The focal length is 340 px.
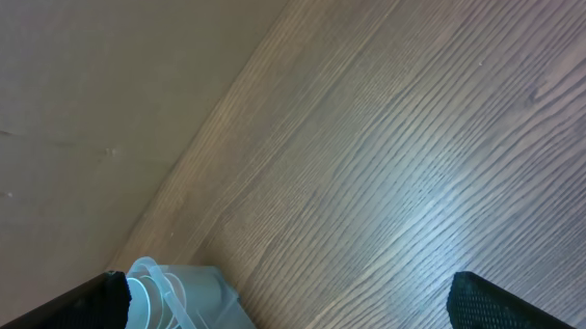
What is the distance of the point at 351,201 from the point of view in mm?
445

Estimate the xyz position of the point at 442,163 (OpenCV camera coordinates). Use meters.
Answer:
(0.174, -0.001, 0.397)

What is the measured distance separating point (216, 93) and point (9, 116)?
0.291m

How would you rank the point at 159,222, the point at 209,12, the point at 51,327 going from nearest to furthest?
1. the point at 51,327
2. the point at 209,12
3. the point at 159,222

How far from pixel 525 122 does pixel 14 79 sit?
577 millimetres

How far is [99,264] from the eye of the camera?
2.238 feet

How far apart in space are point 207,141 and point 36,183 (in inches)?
10.36

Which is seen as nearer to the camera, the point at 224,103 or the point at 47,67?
the point at 47,67

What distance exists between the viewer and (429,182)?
0.400 metres

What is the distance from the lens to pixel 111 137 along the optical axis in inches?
20.21

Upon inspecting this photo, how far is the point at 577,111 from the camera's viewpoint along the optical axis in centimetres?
34.1

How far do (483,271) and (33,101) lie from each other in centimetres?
56.5

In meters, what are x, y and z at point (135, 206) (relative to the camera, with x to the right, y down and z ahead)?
(-0.304, 0.080, 0.640)

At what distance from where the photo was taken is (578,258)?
32.2 centimetres

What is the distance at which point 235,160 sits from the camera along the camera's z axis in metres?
0.562

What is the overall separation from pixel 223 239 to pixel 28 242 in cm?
32.6

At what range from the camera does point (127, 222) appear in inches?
25.79

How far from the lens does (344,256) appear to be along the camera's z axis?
17.27 inches

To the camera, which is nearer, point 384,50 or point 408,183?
point 408,183

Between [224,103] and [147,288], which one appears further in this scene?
[224,103]

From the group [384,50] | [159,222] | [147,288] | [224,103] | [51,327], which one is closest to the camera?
[51,327]

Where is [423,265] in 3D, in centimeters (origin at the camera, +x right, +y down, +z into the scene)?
(15.0, 11.6, 38.9)

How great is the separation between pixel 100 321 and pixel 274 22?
1.821 feet
